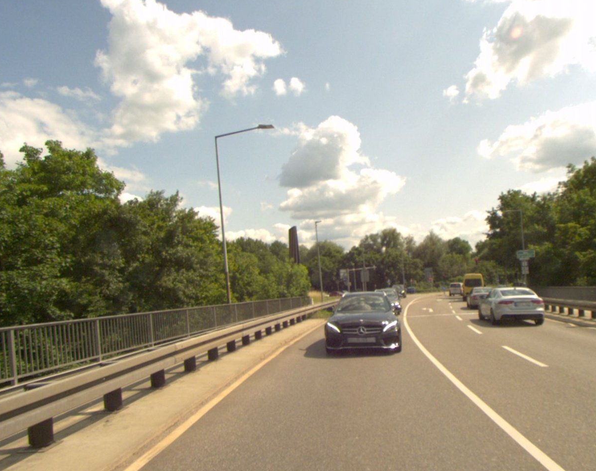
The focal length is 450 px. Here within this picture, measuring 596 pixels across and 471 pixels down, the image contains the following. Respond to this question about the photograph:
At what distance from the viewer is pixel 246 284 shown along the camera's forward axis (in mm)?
33193

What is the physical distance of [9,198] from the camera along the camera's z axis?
16819 mm

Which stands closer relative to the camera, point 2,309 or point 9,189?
point 2,309

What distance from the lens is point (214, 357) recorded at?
9414 mm

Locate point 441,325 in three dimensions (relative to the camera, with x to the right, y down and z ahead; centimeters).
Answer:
(602, 375, 1802)

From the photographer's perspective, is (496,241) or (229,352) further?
(496,241)

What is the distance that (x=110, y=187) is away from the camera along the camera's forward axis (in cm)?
2399

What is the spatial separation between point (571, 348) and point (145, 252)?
17079mm

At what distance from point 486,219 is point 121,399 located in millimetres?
60156

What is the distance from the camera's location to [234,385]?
786 cm

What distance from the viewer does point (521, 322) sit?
14.8m

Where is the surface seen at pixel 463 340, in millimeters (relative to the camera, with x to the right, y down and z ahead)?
(5018, 3148, 12905)

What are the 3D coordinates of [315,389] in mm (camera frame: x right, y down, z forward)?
(316, 2572, 7261)

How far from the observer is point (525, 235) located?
44500mm

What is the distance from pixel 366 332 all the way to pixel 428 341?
10.1 ft

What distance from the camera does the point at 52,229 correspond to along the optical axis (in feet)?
59.7

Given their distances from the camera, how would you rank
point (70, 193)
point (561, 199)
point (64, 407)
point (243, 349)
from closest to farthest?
point (64, 407) → point (243, 349) → point (70, 193) → point (561, 199)

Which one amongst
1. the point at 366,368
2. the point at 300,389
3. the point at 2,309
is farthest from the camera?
the point at 2,309

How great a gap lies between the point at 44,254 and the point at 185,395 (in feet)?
42.5

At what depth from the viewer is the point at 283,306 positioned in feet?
89.9

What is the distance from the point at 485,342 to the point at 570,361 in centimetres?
332

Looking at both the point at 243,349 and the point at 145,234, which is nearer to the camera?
the point at 243,349

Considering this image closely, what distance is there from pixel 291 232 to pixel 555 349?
67.1m
